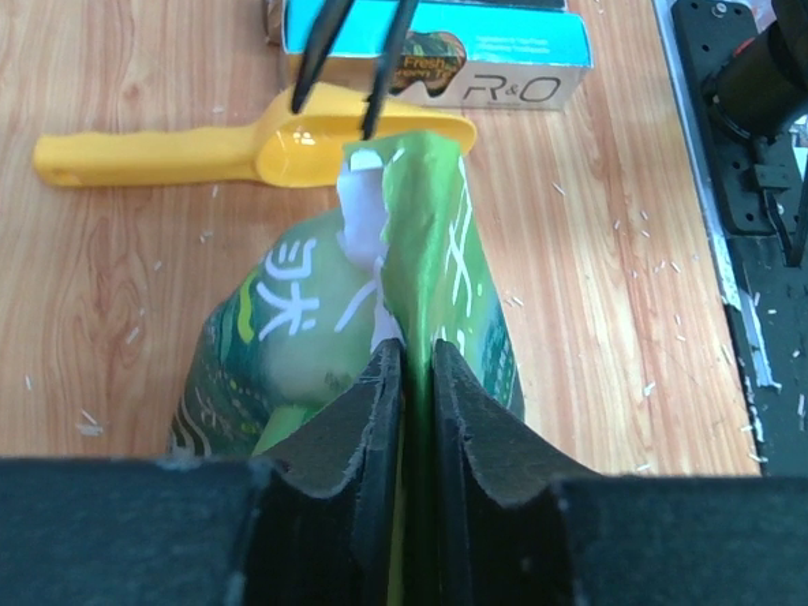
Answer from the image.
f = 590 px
Along where the gripper points, the separation between its tips and the yellow-orange scoop is 17.0cm.
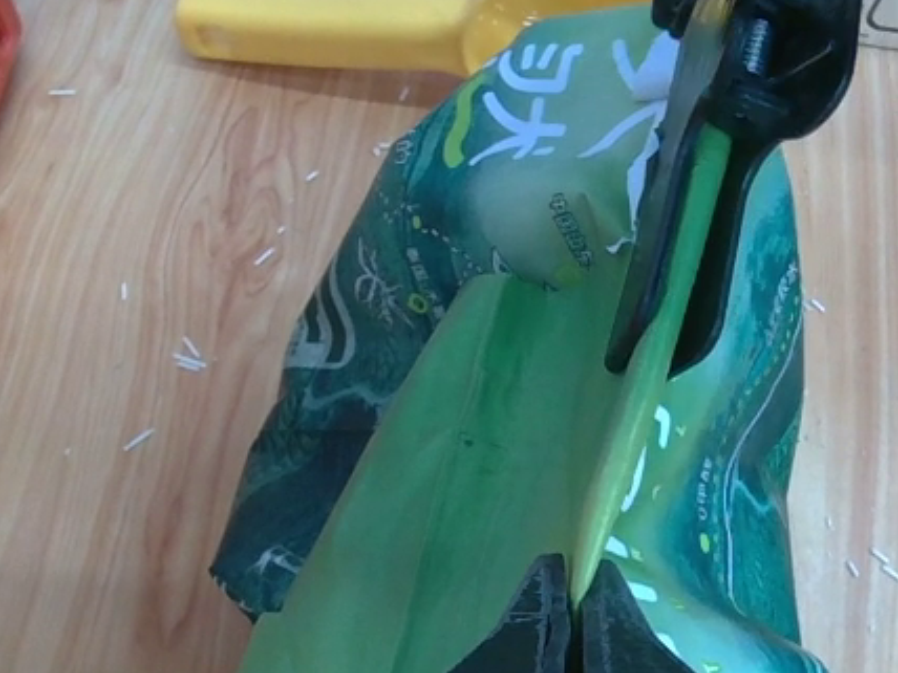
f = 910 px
Along where the gripper points, the separation between its tips and the yellow scoop near (x=420, y=32) is 26.1cm.
